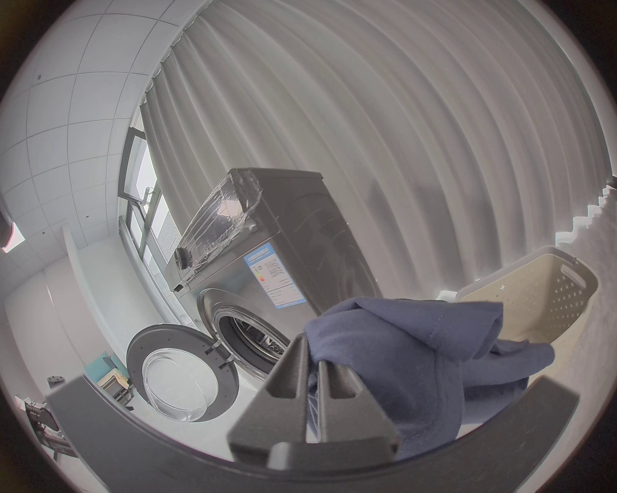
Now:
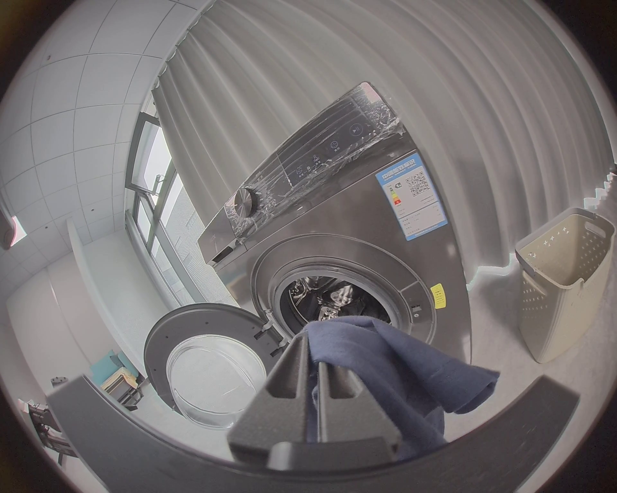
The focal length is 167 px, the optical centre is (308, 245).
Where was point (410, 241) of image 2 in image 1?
[279, 309]
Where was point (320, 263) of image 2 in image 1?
[234, 308]
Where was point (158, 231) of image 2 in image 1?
[149, 239]
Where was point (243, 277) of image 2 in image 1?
[194, 308]
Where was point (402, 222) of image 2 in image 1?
[270, 295]
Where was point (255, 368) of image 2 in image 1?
[206, 377]
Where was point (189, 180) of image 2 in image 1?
[171, 199]
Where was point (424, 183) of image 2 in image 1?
[279, 268]
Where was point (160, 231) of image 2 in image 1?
[151, 239]
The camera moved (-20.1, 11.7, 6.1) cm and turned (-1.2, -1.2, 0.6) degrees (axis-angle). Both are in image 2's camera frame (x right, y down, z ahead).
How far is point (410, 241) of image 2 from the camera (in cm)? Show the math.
Same point in image 1: (279, 309)
Lens distortion: too large to triangulate
Depth ~ 23.3 cm
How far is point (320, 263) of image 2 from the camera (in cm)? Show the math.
Same point in image 1: (234, 308)
Lens distortion: too large to triangulate
Depth ~ 32.9 cm
